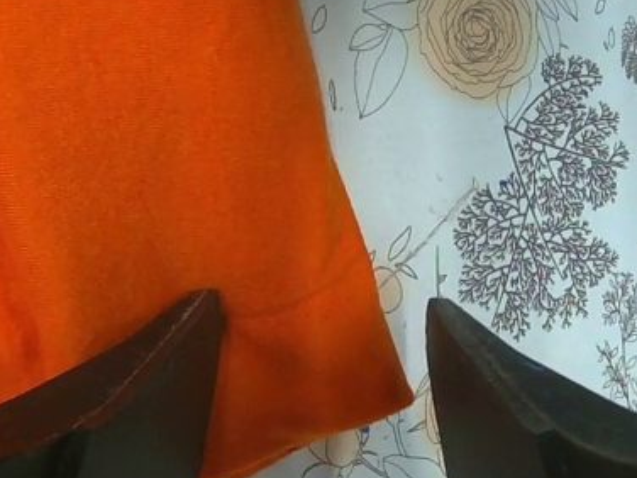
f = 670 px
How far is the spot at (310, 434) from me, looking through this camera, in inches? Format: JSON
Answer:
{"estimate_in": 6.1}
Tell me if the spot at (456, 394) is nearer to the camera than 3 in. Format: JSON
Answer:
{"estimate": false}
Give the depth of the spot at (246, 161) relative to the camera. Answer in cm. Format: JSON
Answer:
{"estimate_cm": 13.6}
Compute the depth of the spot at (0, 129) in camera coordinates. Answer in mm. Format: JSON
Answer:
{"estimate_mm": 114}
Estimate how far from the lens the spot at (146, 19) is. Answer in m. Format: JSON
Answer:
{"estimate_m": 0.121}
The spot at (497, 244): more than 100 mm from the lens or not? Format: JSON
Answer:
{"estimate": true}
